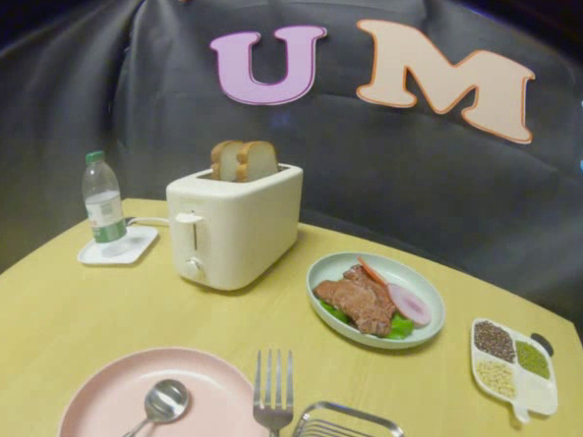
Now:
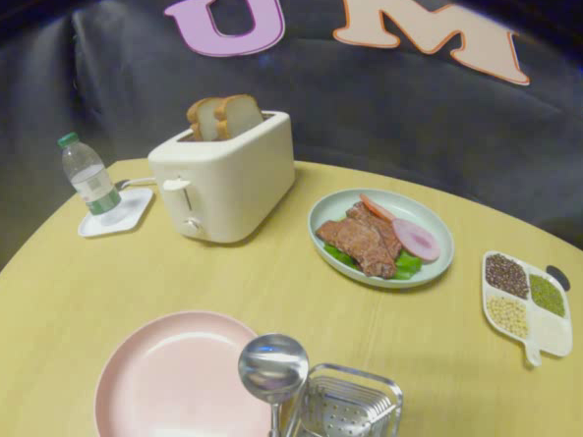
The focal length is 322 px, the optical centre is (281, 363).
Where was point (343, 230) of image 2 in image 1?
[340, 289]
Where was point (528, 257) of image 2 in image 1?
[514, 325]
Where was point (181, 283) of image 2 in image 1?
[173, 322]
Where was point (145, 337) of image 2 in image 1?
[128, 367]
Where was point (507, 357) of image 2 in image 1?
[495, 418]
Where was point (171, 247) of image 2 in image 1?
[167, 287]
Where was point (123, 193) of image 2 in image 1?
[129, 228]
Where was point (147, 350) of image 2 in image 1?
[128, 381]
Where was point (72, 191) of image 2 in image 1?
[83, 213]
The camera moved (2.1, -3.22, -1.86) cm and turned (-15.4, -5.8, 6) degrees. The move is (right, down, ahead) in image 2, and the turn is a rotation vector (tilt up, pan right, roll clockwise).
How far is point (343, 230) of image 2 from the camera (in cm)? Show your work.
Same point in image 1: (340, 289)
Lens distortion: too large to triangulate
Estimated depth ~ 37.6 cm
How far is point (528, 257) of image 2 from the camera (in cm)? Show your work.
Same point in image 1: (514, 325)
Lens distortion: too large to triangulate
Estimated depth ~ 38.5 cm
